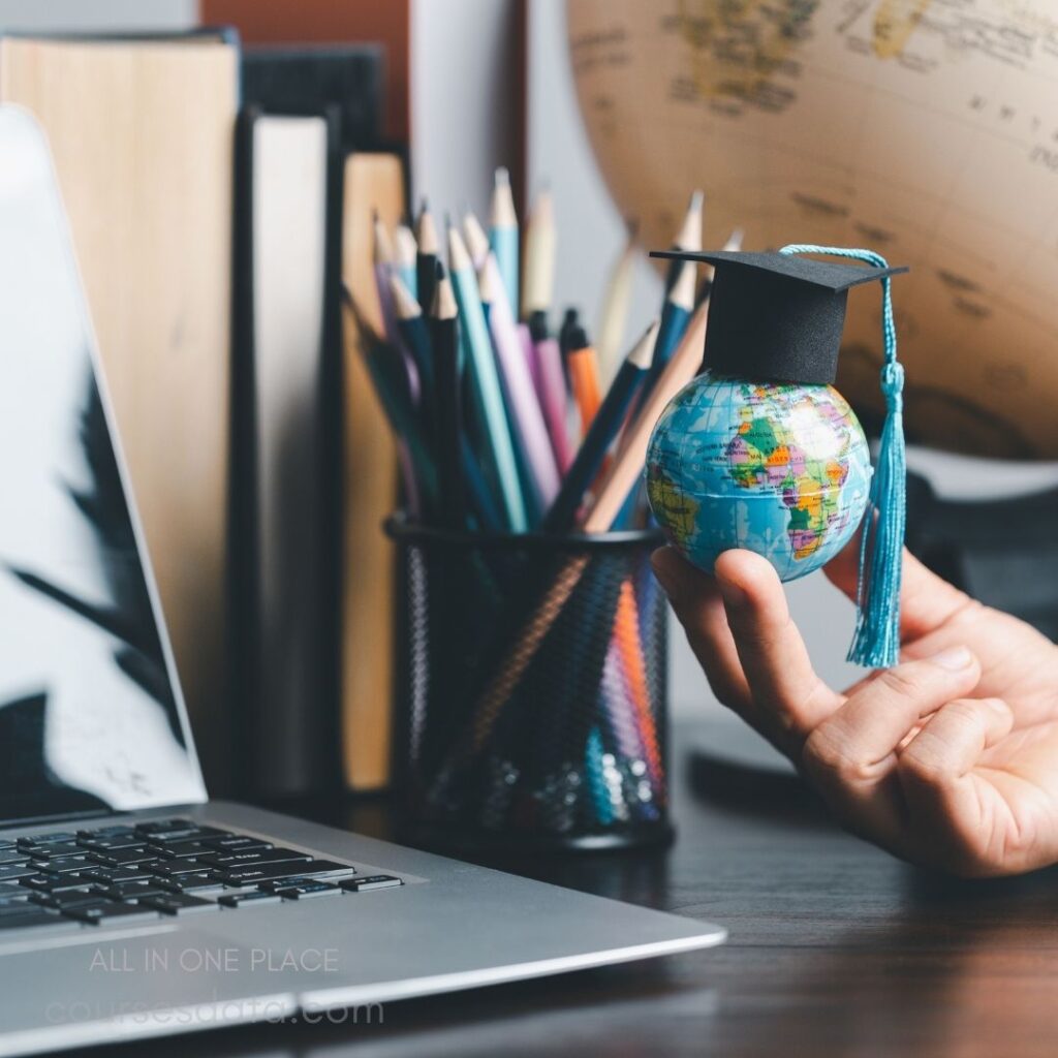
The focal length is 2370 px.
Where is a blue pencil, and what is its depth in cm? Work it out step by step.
Location: (487, 384)
Endpoints: (450, 227), (519, 530)
Size in pixels = √((519 - 450)² + (530 - 227)²) = 311 px
Real size ≈ 9.3 cm
Depth = focal length · real size / size in pixels = 2370 · 9.3 / 311 = 70.9 cm
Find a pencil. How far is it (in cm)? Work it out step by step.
Location: (592, 525)
Endpoints: (472, 747), (707, 303)
Size in pixels = √((707 - 472)² + (747 - 303)²) = 502 px
Real size ≈ 14.9 cm
Depth = focal length · real size / size in pixels = 2370 · 14.9 / 502 = 70.3 cm
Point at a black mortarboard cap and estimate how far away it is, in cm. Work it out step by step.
Location: (778, 313)
Endpoints: (651, 254), (905, 271)
Size in pixels = √((905 - 651)² + (271 - 254)²) = 255 px
Real size ≈ 6.6 cm
Depth = focal length · real size / size in pixels = 2370 · 6.6 / 255 = 61.3 cm
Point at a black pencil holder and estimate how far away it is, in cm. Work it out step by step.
Location: (532, 691)
Endpoints: (514, 535), (548, 849)
Size in pixels = √((548 - 514)² + (849 - 535)²) = 316 px
Real size ≈ 9.5 cm
Depth = focal length · real size / size in pixels = 2370 · 9.5 / 316 = 71.2 cm
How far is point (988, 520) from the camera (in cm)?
80.7
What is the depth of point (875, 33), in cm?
70.1
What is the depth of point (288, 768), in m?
0.784
